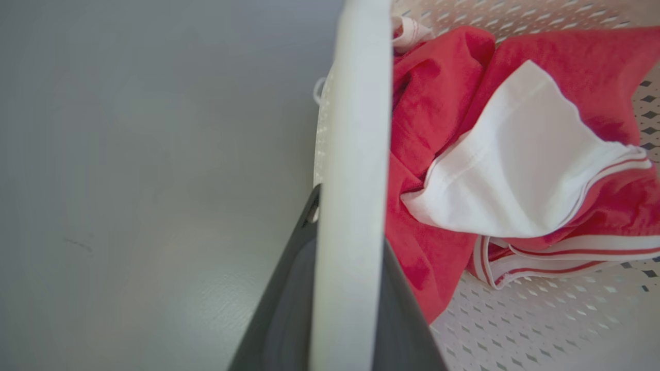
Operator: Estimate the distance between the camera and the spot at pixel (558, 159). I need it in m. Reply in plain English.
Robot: Measured from the camera, the spot at pixel (558, 159) is 0.120 m away.
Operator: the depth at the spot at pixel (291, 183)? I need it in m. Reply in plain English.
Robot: Seen from the camera, the spot at pixel (291, 183) lies at a depth of 0.172 m.
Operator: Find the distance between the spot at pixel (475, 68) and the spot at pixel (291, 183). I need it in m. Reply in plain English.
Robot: The segment joining the spot at pixel (475, 68) and the spot at pixel (291, 183) has a length of 0.125 m.
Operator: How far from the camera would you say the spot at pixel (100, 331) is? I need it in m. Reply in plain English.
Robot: The distance between the camera and the spot at pixel (100, 331) comes out to 0.144 m.
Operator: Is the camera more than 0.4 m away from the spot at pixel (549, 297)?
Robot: No.
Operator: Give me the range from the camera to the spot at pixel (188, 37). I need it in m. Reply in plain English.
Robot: The distance from the camera to the spot at pixel (188, 37) is 0.144 m.
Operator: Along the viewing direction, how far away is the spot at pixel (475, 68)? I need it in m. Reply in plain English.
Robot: Looking through the camera, the spot at pixel (475, 68) is about 0.122 m away.
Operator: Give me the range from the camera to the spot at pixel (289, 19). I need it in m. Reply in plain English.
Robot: From the look of it, the spot at pixel (289, 19) is 0.161 m from the camera.
